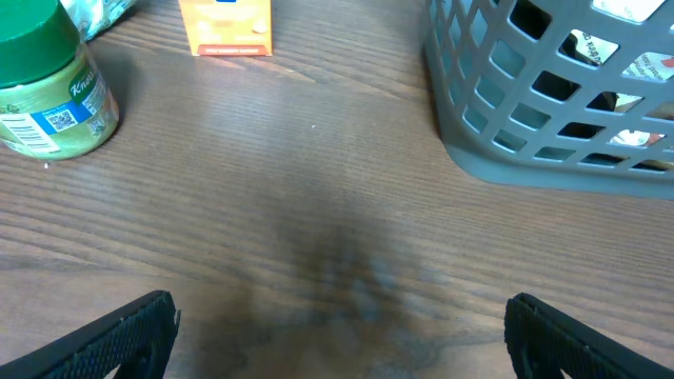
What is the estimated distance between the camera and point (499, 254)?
0.226 m

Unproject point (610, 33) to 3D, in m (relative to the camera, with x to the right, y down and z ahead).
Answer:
(0.120, -0.070, 0.150)

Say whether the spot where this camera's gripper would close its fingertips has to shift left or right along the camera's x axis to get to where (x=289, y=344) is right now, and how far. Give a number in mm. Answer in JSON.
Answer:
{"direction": "left", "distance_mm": 26}

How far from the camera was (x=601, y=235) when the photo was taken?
24.6cm

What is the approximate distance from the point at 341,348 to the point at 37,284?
0.532ft

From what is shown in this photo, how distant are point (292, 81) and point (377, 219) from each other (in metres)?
0.142

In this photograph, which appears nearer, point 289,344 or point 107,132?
point 289,344

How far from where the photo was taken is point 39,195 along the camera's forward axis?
0.662ft

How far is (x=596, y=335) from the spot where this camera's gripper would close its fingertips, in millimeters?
59

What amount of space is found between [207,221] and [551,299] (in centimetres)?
21.9

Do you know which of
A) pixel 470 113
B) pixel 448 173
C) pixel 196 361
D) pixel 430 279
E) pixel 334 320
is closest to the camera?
pixel 196 361

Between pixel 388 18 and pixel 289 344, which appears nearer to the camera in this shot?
pixel 289 344

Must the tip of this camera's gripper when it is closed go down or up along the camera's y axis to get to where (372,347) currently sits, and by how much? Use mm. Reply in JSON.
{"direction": "down", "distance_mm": 51}

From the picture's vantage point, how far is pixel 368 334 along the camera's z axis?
0.611 ft

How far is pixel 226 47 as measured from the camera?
0.286 meters

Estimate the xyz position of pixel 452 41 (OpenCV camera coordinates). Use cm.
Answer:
(8.2, -10.9, 24.9)

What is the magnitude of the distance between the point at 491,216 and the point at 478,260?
0.038 meters

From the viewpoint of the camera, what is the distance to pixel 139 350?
8.0 centimetres

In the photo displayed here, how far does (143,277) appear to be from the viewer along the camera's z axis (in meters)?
0.185

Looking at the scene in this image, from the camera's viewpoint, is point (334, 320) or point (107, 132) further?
point (107, 132)

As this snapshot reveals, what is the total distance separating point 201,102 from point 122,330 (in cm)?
21.9

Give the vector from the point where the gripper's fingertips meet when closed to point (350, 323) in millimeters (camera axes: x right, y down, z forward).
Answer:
(7, 40, 93)

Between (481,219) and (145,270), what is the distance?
0.702ft

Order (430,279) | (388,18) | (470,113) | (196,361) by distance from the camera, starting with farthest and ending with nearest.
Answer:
(388,18) > (470,113) > (430,279) > (196,361)

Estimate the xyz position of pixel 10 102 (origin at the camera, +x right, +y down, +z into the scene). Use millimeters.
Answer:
(-170, -45, 175)

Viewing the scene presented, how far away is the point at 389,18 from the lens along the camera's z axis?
36.4cm

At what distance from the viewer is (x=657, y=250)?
247 mm
